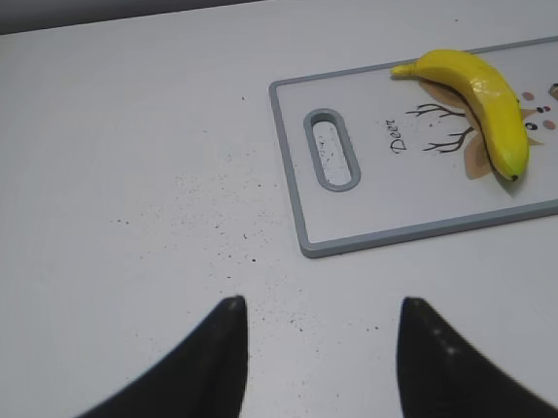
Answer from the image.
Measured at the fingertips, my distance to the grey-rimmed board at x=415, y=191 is 12.4 inches.
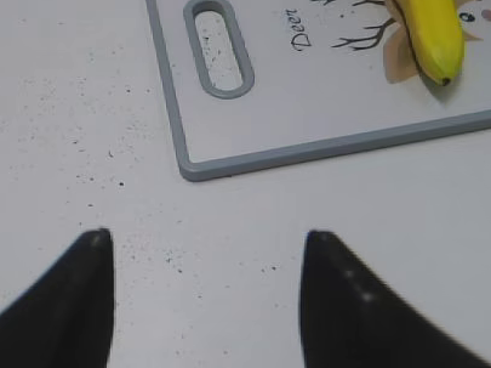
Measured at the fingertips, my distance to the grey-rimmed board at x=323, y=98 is 12.5 inches.
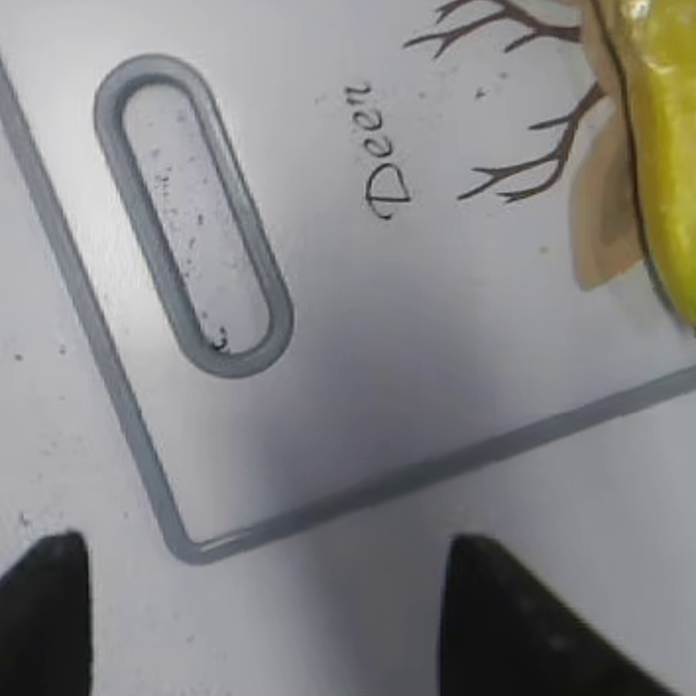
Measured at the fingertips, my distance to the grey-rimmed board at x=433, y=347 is 8.3 inches.
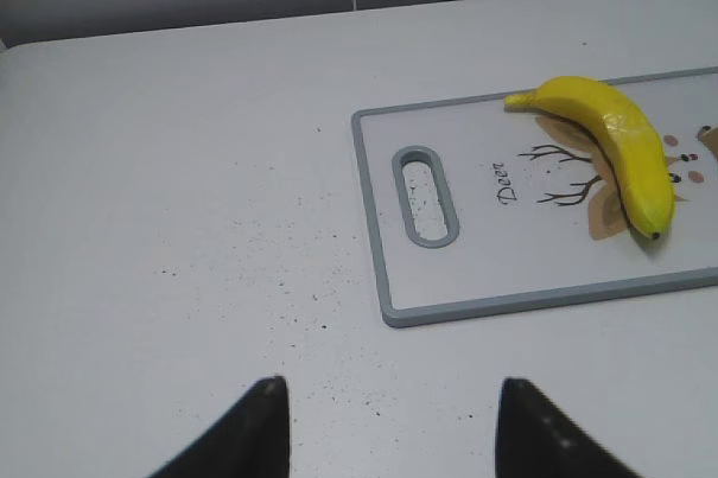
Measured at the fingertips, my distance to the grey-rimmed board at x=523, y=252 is 12.4 inches.
